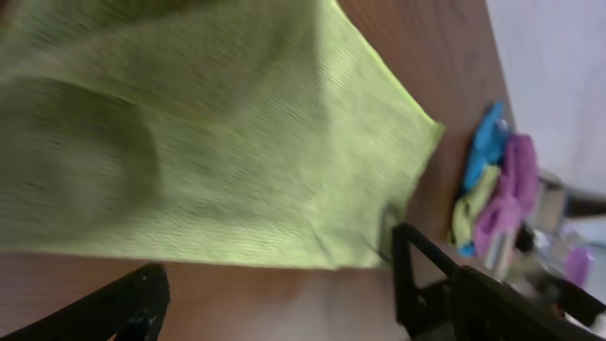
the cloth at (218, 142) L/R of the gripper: left
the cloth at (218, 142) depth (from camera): 6 inches
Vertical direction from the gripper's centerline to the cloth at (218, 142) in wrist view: up
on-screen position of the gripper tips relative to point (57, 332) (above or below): above
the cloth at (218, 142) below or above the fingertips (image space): above
